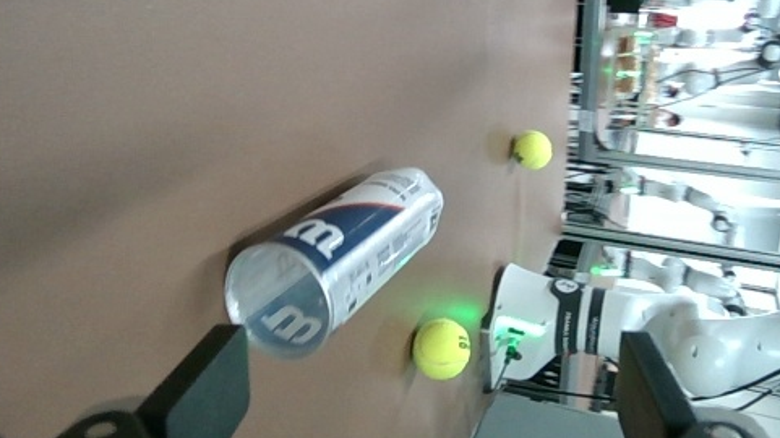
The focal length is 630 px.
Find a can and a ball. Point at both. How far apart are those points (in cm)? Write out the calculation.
Can: pixel (297, 284), depth ~ 38.6 cm
Ball: pixel (441, 349), depth ~ 70.5 cm
Gap across the image ~ 16.9 cm
Depth gap = 70.5 - 38.6 = 31.9 cm
Distance = sqrt(gap across the image**2 + depth gap**2) = sqrt(16.9**2 + 31.9**2) = 36.1 cm
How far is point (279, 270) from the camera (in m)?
0.388
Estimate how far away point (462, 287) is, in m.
0.906
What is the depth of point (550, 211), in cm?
156.8
